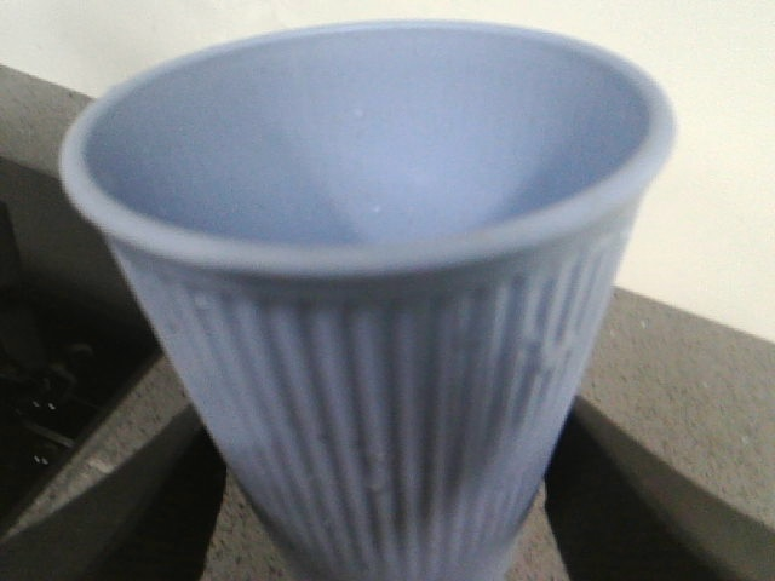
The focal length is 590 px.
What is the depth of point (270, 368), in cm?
6.5
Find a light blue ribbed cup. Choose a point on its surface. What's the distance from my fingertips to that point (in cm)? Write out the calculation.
Where the fingertips would meet: at (395, 438), depth ≈ 11.7 cm
Light blue ribbed cup: at (365, 223), depth ≈ 13.2 cm
Forward = object depth - fingertip depth = 13.2 - 11.7 = 1.5 cm
Right of the fingertips ≈ -0.7 cm
Down from the fingertips ≈ -4.4 cm
Straight-line distance = √(forward² + right² + down²) = √(1.5² + (-0.7)² + (-4.4)²) = 4.7 cm
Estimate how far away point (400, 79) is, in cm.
11.7
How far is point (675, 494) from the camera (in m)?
0.077
